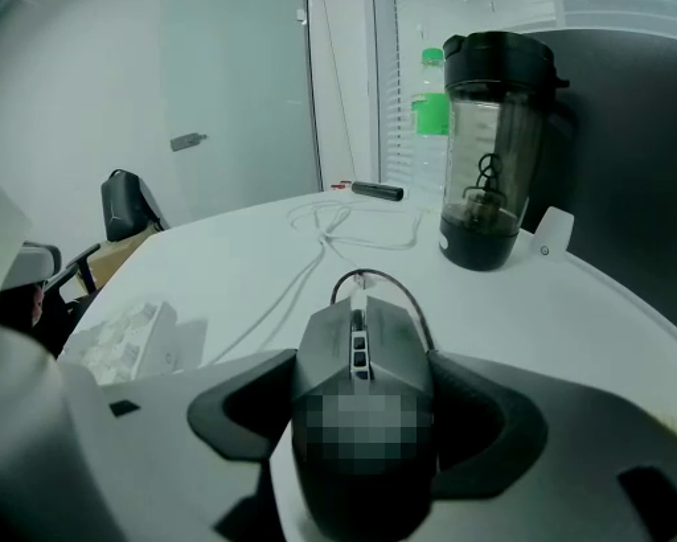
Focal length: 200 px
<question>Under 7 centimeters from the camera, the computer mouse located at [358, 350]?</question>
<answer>no</answer>
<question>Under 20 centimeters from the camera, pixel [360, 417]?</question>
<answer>yes</answer>
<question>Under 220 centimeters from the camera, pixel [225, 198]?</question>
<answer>yes</answer>
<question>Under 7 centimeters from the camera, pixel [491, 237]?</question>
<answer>no</answer>
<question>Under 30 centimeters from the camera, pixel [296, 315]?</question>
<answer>yes</answer>
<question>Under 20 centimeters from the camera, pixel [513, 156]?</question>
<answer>yes</answer>
